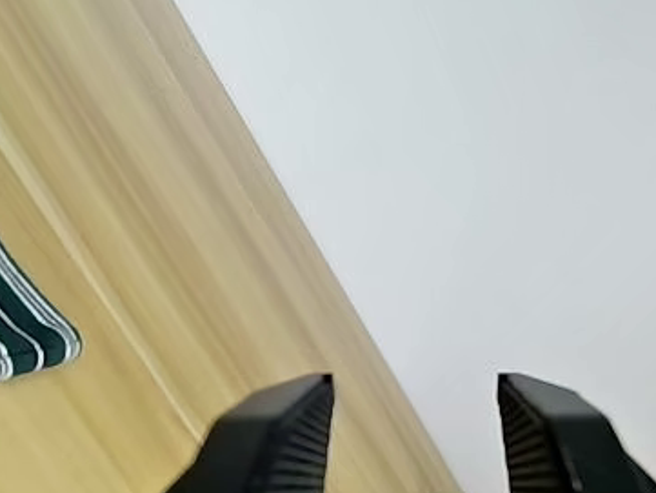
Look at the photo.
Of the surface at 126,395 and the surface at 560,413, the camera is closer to the surface at 560,413.
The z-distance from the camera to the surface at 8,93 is 304 millimetres.
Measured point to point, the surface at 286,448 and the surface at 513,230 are 587 millimetres apart.
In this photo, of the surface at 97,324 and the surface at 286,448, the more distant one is the surface at 97,324.
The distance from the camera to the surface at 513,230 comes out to 614 millimetres.
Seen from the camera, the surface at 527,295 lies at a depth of 621 millimetres.
